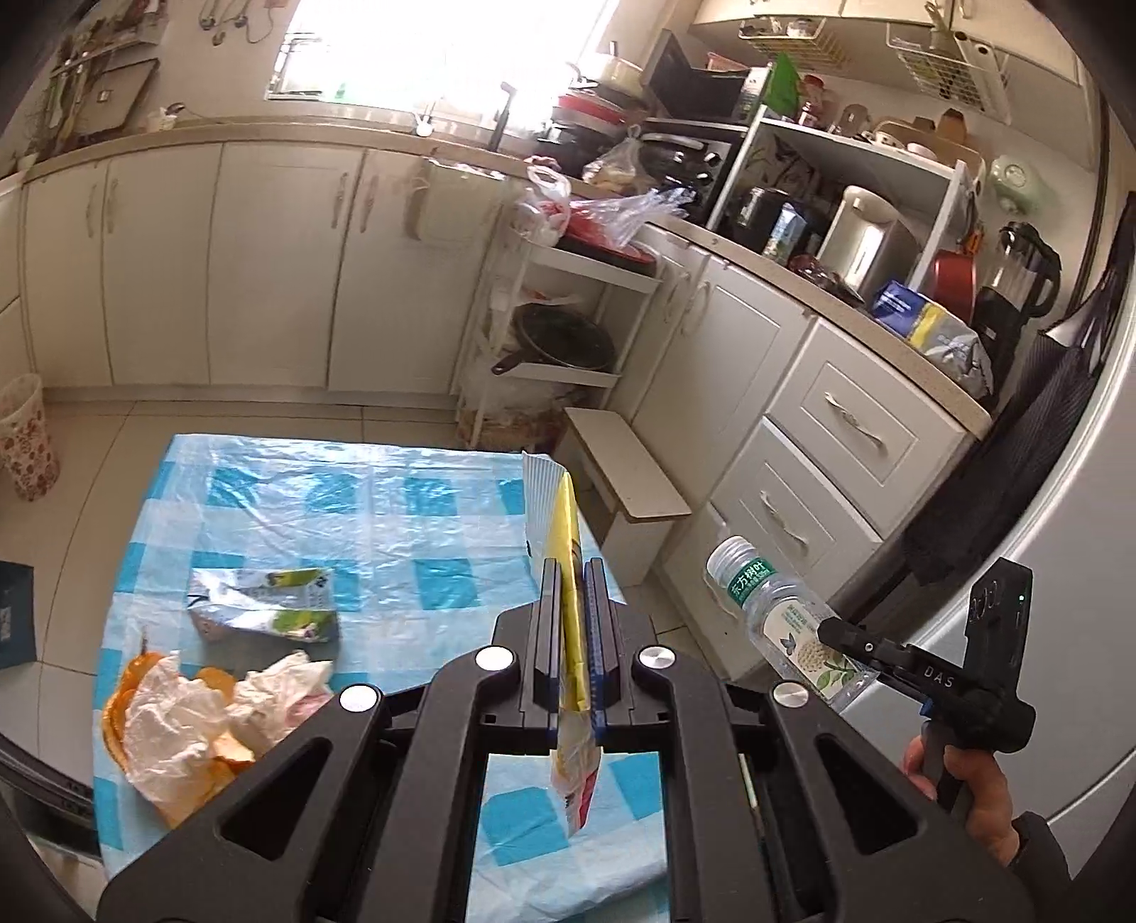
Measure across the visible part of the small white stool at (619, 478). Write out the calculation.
Physical span ≈ 39.6 cm
Edges: (585, 408), (657, 553)
Apparent span = sqrt((657 - 585)^2 + (553 - 408)^2) = 162 px
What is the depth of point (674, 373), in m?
0.994
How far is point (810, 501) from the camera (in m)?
0.677
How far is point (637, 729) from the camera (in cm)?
6.4
